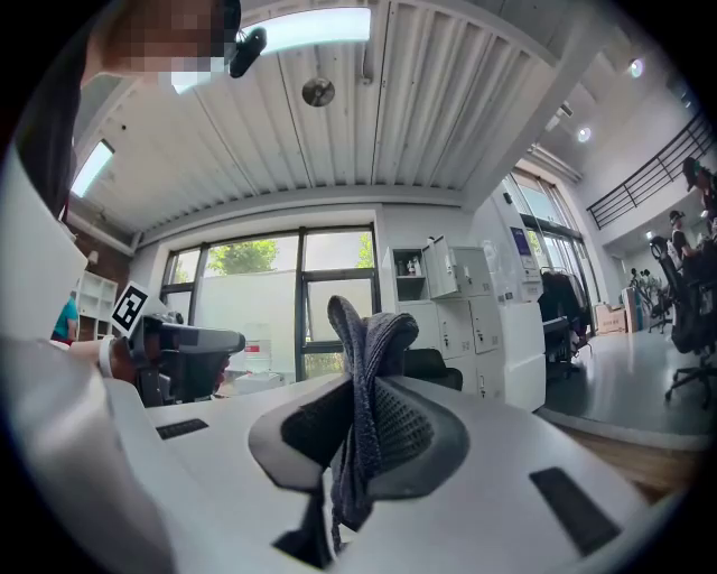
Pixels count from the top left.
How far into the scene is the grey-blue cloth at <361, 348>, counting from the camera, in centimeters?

10.4 centimeters

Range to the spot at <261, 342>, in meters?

1.342 meters

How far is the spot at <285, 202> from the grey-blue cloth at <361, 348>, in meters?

2.299 meters

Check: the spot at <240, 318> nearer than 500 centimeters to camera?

yes

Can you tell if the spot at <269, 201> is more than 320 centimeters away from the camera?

no

